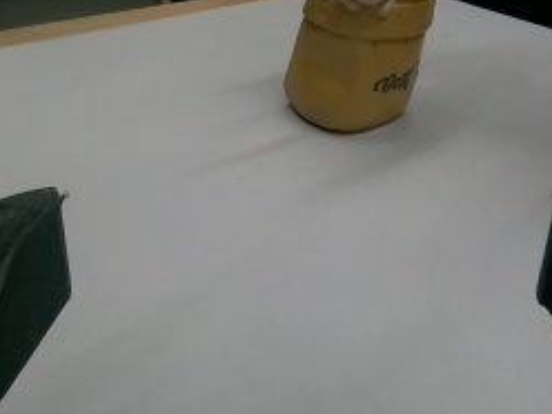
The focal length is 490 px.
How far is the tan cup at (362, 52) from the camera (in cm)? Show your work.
Actual span ≈ 7.3 cm
Endpoints: (298, 36), (416, 67)
Apparent span = √((416 − 298)² + (67 − 36)²) = 122 px
Distance = focal length × actual span / apparent span = 490 × 7.3 / 122 = 29.3 cm
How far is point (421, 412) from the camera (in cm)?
15.5
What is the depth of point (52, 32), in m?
0.459
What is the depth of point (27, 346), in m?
0.074
